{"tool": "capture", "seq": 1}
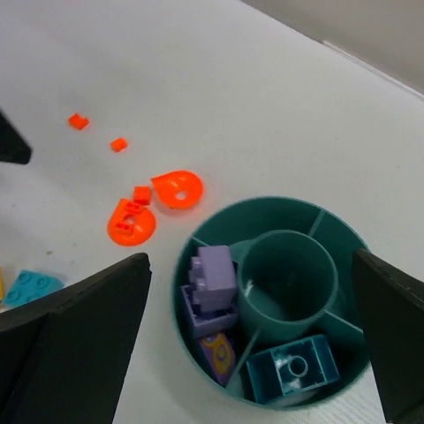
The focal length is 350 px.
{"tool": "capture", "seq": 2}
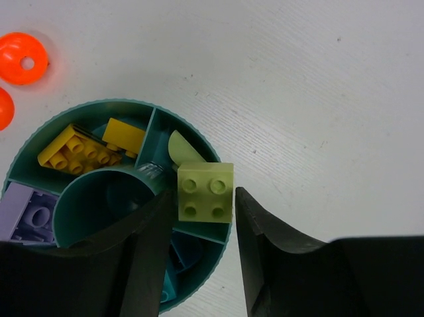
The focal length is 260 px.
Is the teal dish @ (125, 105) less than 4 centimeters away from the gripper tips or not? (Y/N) N.
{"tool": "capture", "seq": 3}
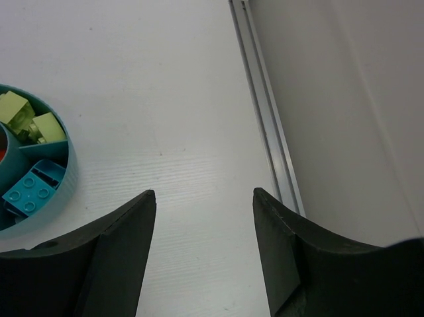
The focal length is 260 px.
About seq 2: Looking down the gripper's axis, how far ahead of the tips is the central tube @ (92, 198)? 1.6 centimeters.
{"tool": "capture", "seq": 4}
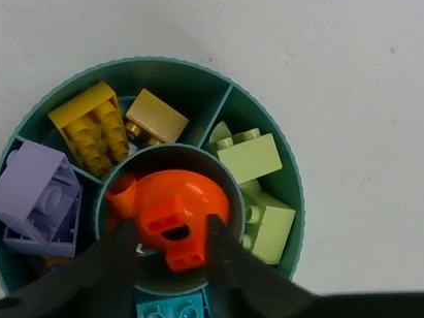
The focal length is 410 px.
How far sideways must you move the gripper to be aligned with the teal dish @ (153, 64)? 1.0 centimeters left.
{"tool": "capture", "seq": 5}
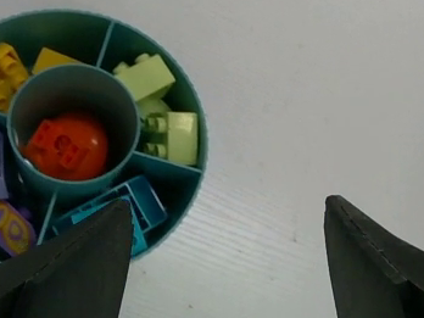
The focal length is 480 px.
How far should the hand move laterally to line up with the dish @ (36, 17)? 11.1 centimeters left.
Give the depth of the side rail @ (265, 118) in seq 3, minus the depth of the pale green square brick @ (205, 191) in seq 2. 35.1 centimeters.
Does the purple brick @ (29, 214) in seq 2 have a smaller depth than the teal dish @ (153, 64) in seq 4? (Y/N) Y.
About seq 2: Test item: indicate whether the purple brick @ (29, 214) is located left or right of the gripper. Left.
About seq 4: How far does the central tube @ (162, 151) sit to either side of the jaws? 0.4 centimeters left.
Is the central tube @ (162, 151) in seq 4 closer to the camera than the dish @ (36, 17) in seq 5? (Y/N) Y.
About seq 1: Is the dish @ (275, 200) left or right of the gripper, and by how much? 1.6 centimeters right.
